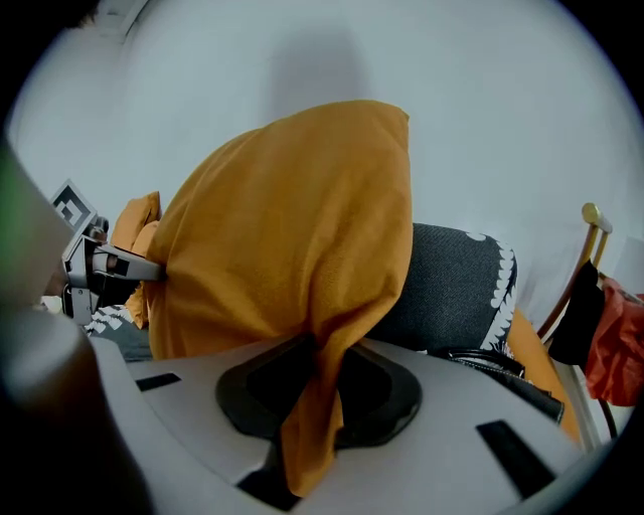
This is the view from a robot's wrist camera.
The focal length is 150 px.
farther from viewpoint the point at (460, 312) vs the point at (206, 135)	The point at (206, 135)
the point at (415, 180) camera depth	21.4 centimetres
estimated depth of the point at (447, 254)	20.3 centimetres
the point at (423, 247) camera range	21.5 centimetres
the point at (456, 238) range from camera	20.4 centimetres
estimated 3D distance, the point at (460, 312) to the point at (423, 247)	12.8 centimetres
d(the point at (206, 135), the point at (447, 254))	60.7 centimetres
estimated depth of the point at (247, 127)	24.9 centimetres
